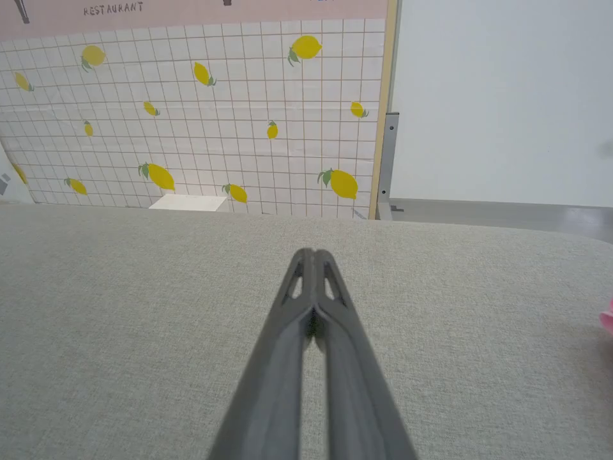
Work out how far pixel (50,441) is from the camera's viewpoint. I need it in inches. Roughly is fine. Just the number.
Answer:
8
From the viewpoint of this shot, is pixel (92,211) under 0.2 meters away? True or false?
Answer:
false
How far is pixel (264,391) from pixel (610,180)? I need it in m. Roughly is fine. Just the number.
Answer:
1.33
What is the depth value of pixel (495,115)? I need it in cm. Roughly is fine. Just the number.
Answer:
93
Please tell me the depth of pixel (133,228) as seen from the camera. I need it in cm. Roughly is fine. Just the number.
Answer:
43
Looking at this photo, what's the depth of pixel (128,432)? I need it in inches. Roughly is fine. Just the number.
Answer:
8
